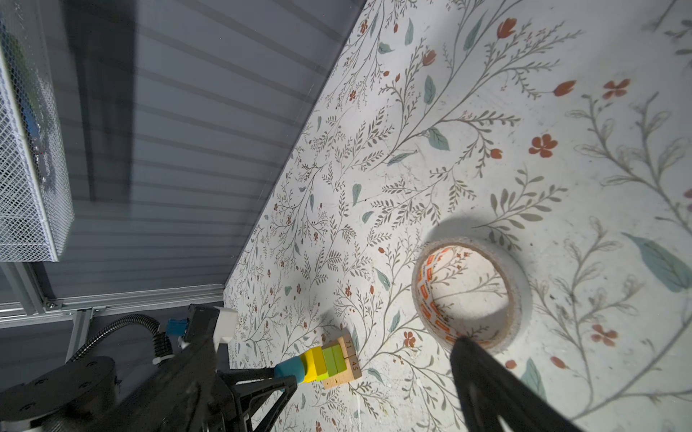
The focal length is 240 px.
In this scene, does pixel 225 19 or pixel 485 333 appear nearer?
pixel 485 333

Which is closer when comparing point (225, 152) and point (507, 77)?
point (507, 77)

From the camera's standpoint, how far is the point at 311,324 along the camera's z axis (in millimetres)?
416

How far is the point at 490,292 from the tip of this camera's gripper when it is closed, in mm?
176

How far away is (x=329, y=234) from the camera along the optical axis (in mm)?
395

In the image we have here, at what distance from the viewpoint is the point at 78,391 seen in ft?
0.57

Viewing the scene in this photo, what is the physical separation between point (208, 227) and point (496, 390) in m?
0.72

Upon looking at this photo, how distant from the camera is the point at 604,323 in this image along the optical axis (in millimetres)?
154

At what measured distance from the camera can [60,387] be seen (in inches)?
6.96

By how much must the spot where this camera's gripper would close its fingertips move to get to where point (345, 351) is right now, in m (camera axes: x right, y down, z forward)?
(0.016, 0.125, 0.229)

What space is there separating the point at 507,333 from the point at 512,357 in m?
0.03

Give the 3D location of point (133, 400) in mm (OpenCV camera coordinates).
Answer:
(-52, 46, 63)

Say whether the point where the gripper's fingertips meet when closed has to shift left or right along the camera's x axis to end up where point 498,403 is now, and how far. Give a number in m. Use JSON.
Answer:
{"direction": "right", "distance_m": 0.049}

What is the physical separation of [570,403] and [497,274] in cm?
8.5

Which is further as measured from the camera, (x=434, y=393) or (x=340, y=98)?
(x=340, y=98)

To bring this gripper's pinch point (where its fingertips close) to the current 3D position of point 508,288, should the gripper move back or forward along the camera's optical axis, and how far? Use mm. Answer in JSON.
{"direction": "forward", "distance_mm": 81}

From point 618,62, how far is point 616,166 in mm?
64

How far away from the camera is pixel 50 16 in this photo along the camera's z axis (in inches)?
11.41

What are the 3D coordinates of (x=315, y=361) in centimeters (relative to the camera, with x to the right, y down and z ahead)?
(-2.3, 17.6, 30.3)

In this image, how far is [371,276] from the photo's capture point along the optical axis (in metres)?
0.32

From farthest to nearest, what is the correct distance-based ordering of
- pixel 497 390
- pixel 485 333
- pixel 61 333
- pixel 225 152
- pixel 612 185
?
pixel 61 333, pixel 225 152, pixel 485 333, pixel 612 185, pixel 497 390

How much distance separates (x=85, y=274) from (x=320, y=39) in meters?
0.80

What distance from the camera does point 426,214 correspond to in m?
0.26

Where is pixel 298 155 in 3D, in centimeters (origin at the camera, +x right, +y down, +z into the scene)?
(-7.4, -10.6, 49.9)

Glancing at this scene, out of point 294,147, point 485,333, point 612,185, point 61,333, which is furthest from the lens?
point 61,333

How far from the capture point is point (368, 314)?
1.032ft

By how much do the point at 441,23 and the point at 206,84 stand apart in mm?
358
